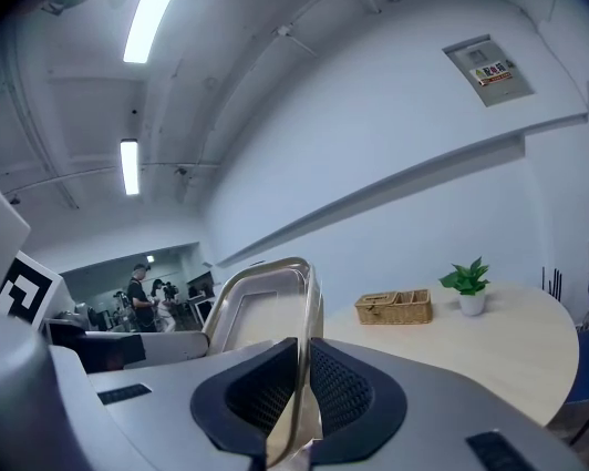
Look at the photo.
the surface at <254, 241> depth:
2.3 meters
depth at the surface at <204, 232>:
3.7 meters
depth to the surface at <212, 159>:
2.6 meters
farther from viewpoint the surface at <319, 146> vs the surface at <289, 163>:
the surface at <289, 163>
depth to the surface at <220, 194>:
2.9 meters
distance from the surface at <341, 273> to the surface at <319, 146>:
1.2 meters
